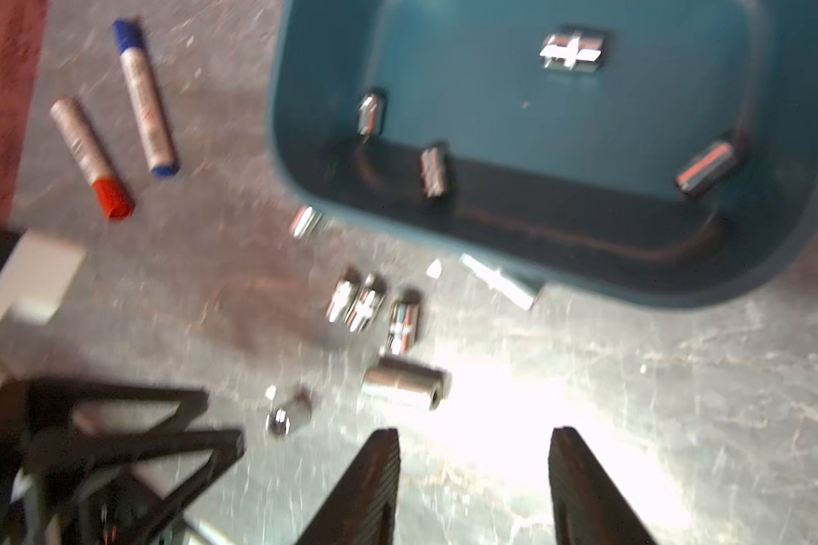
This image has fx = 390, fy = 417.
how far away is the blue marker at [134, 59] from the camera in this shot
In cm, please. 33.7
How much do the fingers need to go left or right to get in line with the blue marker in cm? 29.5 left
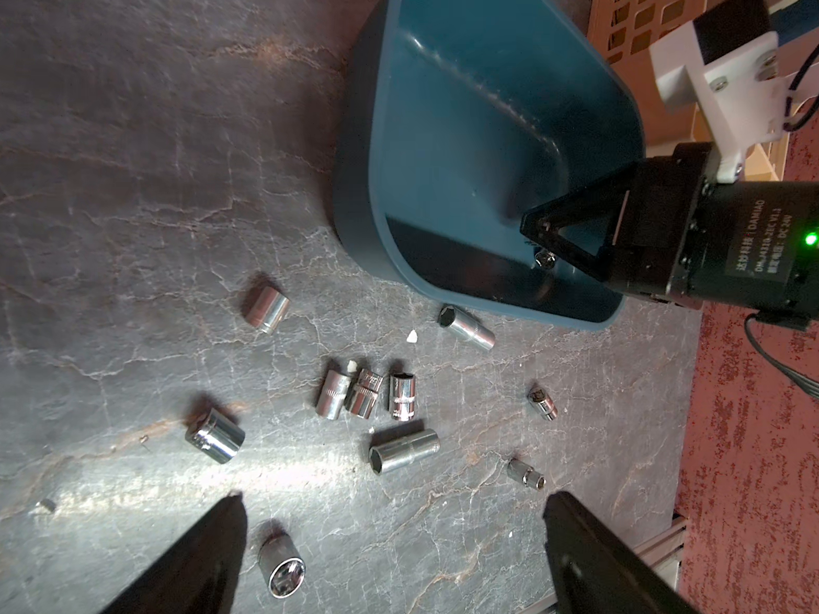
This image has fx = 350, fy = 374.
how far away is the fat chrome socket at [400, 382] from the camera in this shot
In cm, please. 22.3
How much do the fingers need to go left or right to get in line with the fat chrome socket at [400, 382] in cm? 0.4 right
